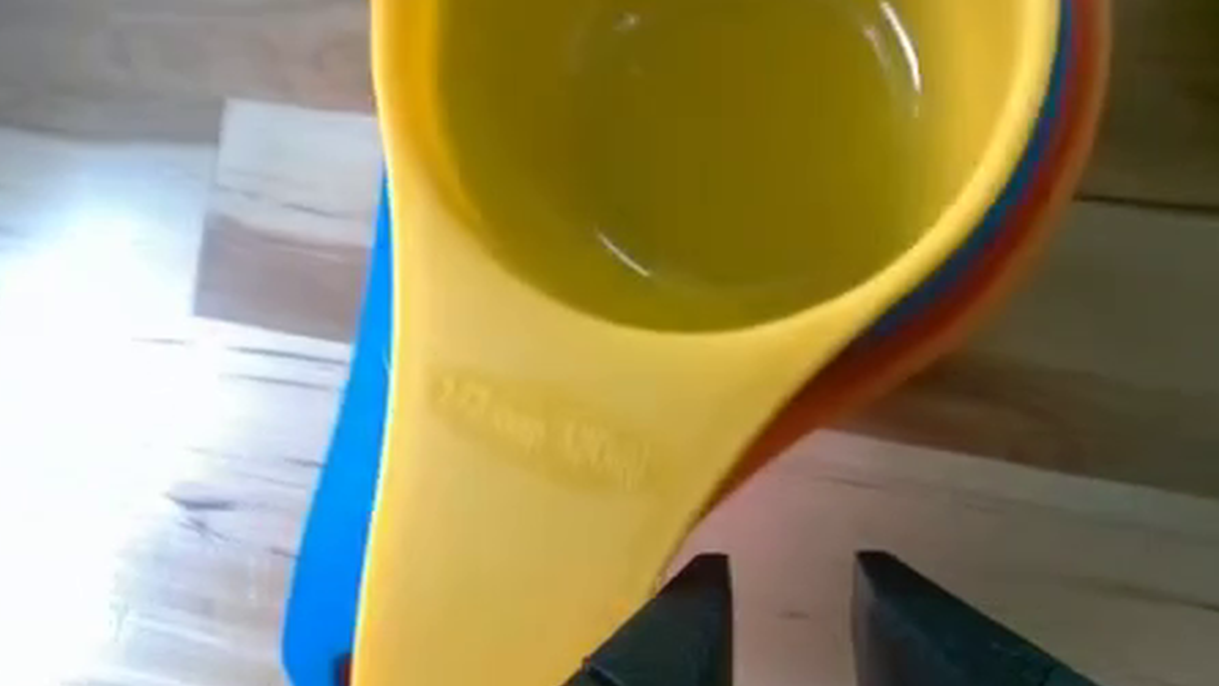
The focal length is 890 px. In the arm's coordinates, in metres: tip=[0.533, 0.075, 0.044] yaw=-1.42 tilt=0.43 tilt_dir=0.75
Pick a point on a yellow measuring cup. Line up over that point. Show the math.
Yellow measuring cup: at (709, 124)
Spot straight below the gripper: (844, 543)
Offset right in the image ≈ -0.016 m
Offset up in the image ≈ 0.062 m
Image right, in the arm's axes = (cos(yaw), sin(yaw)) = (cos(-1.42), sin(-1.42)) = (0.150, -0.989)
Image up, in the arm's axes = (-sin(yaw), cos(yaw)) = (0.989, 0.150)
Move = offset right * image right + offset up * image up = -0.016 * (0.150, -0.989) + 0.062 * (0.989, 0.150) = (0.059, 0.025) m
Goal = tip + move = (0.533, 0.075) + (0.059, 0.025) = (0.592, 0.100) m
Length of the move = sqrt(0.059^2 + 0.025^2) = 0.064 m
Already lined up (within 0.02 m)? 0.064 >= 0.02, so no
